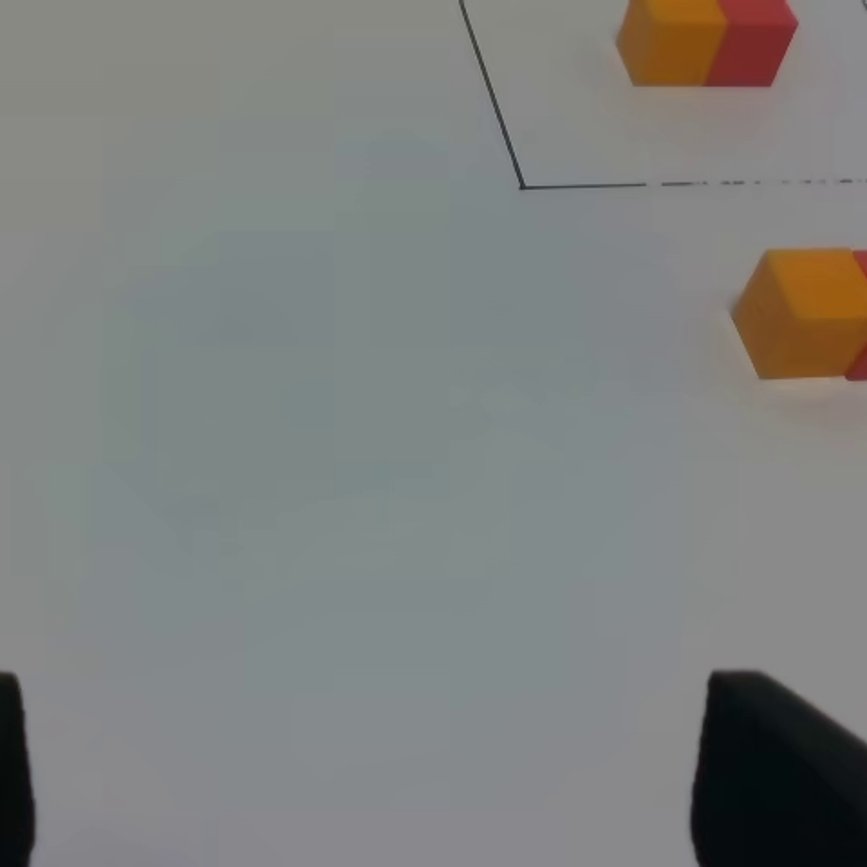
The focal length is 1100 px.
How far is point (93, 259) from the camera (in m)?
0.413
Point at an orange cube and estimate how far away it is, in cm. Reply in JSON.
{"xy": [808, 313], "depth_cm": 37.0}
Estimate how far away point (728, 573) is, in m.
0.332
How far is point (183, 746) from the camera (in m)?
0.287
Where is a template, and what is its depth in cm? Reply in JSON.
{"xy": [707, 38], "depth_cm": 48.8}
